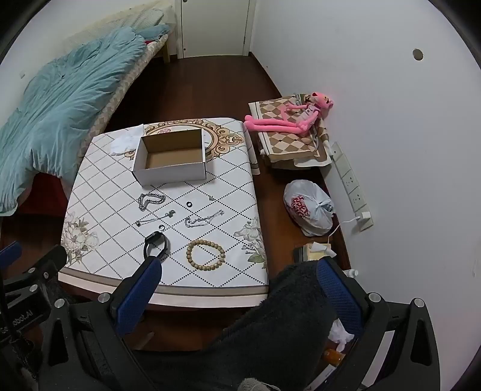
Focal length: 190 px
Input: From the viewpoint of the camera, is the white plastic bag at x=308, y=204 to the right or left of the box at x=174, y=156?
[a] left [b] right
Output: b
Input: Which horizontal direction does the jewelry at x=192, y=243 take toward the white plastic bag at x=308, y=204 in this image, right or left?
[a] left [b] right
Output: b
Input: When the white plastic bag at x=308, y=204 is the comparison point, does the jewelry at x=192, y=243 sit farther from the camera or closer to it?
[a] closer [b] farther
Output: a
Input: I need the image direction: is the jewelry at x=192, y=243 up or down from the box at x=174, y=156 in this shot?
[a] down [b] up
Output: a
